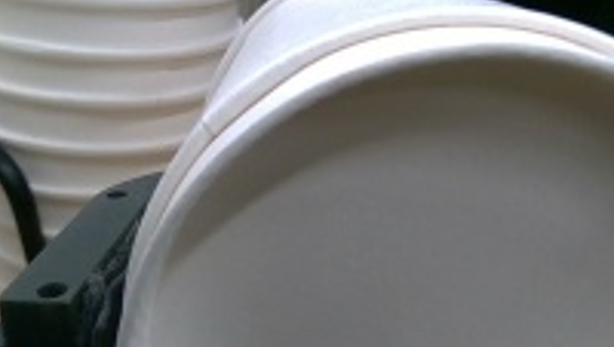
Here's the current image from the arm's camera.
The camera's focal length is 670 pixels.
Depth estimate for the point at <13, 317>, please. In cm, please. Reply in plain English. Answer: Depth: 7.2 centimetres.
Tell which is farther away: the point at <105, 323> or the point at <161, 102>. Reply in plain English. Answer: Looks like the point at <161, 102>.
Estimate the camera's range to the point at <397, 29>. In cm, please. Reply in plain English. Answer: About 6.4 centimetres.
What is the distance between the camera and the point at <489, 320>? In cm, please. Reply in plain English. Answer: I'd estimate 6.9 centimetres.
